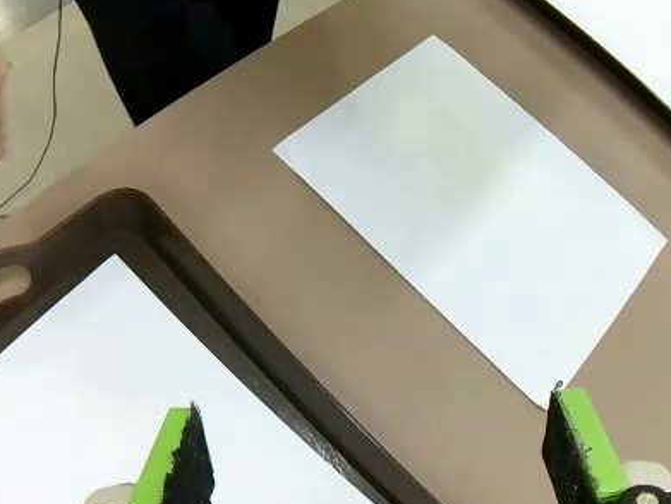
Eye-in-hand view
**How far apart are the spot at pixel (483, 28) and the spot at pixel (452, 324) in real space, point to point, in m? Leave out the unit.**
0.311

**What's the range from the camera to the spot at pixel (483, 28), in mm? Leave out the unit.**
582

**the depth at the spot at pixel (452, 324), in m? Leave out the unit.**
0.456

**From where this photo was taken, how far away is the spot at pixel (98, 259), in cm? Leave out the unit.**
42.8

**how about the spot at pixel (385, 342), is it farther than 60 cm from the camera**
No.

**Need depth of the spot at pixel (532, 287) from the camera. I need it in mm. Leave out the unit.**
478

